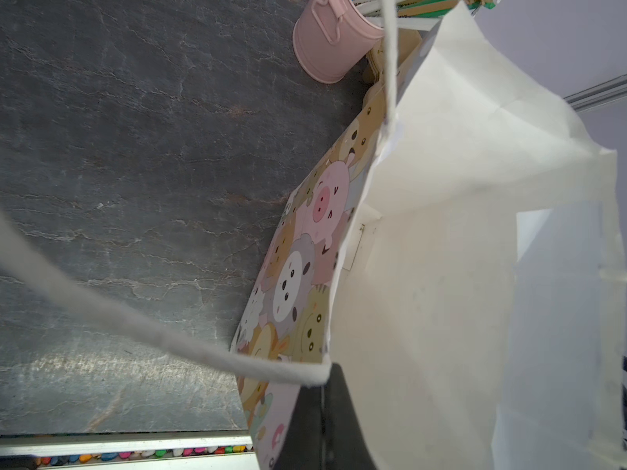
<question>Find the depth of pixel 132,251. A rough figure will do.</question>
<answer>Approx. 27 centimetres.</answer>
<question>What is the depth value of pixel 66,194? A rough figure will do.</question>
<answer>Approx. 25 centimetres.</answer>
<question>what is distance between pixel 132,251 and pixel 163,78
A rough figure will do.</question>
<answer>Approx. 18 centimetres.</answer>
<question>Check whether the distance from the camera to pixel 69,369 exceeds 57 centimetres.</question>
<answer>No.</answer>
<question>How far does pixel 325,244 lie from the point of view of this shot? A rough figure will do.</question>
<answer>Approx. 12 centimetres.</answer>
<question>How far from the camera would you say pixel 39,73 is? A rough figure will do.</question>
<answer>Approx. 24 centimetres.</answer>
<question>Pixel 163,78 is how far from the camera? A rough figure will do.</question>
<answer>Approx. 29 centimetres.</answer>
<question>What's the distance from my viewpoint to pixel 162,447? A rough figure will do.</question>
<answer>Approx. 28 centimetres.</answer>
